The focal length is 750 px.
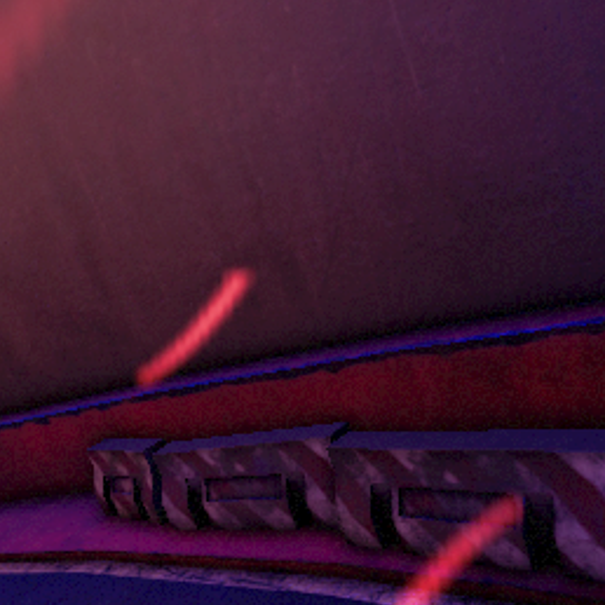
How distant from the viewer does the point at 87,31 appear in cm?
883

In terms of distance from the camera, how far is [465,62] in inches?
251

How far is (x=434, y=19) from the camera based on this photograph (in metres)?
6.45

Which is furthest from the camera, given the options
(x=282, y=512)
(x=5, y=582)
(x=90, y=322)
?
(x=90, y=322)

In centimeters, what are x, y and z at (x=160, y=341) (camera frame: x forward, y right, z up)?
(985, -185, -57)

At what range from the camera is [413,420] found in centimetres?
716

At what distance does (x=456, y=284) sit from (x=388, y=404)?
1301mm

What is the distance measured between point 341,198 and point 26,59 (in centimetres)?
450

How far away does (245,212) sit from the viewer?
833cm

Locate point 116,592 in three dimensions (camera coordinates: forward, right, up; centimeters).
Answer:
(729, -192, -298)

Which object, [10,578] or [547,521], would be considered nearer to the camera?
[547,521]

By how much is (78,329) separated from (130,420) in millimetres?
1657

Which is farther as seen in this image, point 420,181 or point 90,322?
point 90,322

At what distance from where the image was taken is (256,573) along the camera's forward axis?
663 centimetres

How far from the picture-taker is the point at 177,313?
949 centimetres

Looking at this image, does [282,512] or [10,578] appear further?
[10,578]

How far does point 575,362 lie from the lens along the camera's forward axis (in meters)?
5.87

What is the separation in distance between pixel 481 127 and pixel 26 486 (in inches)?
346

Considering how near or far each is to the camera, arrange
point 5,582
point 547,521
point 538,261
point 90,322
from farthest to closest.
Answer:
point 90,322, point 5,582, point 538,261, point 547,521

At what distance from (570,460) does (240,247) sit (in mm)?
4848

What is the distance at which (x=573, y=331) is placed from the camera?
5817 mm

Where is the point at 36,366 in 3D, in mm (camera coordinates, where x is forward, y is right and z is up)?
(11316, -4019, -1039)

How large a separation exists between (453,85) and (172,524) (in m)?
5.16
